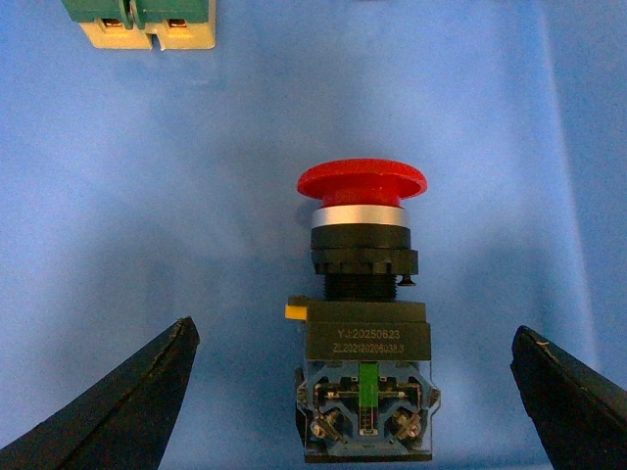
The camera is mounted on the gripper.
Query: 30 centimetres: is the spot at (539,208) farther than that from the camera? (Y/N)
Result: N.
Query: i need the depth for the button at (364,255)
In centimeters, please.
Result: 10.4 centimetres.
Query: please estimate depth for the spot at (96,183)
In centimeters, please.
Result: 13.2 centimetres.
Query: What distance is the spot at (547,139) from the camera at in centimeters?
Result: 14.6 centimetres.
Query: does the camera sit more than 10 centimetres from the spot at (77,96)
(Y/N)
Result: Y.
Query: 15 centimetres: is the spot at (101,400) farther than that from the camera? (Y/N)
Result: N.
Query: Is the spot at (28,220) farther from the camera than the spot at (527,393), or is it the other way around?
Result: The spot at (28,220).
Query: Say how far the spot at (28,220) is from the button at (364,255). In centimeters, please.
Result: 11.1 centimetres.
